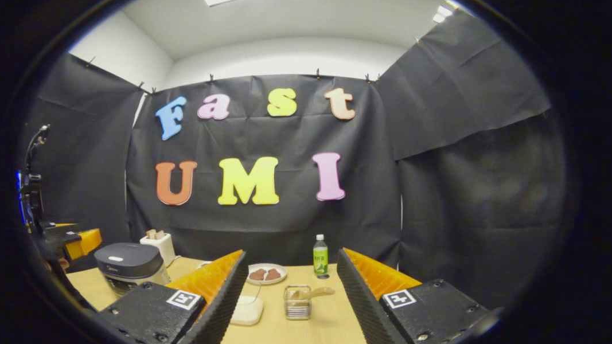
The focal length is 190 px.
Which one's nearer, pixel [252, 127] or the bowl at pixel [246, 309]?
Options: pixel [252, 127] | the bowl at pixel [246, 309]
the bowl at pixel [246, 309]

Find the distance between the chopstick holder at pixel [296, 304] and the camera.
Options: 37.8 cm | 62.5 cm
37.8 cm

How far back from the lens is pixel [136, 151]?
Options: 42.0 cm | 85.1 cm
85.1 cm

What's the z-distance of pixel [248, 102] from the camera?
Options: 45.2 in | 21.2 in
45.2 in

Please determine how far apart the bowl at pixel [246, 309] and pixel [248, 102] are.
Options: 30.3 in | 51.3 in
51.3 in

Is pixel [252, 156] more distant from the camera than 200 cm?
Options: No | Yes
No

